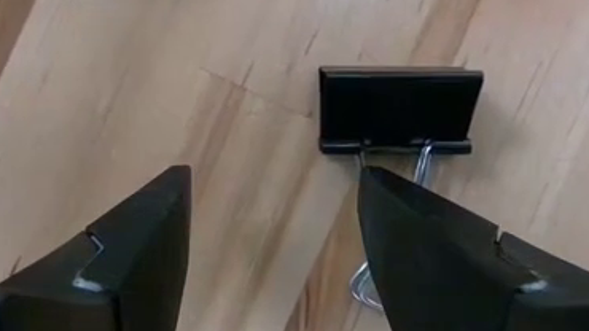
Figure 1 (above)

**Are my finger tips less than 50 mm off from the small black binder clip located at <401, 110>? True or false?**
true

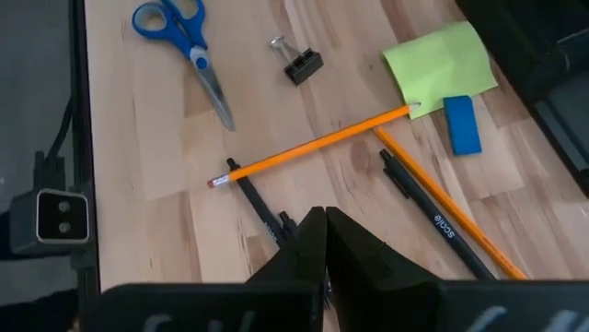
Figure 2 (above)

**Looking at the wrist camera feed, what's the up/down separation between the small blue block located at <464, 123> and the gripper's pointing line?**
up by 5 mm

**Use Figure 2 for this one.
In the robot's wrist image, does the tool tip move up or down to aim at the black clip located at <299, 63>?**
up

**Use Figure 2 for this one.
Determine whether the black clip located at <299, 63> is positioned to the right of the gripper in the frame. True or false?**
false

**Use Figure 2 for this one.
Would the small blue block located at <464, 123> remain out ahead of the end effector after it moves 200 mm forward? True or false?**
false

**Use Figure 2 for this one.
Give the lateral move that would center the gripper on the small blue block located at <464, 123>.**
right by 118 mm

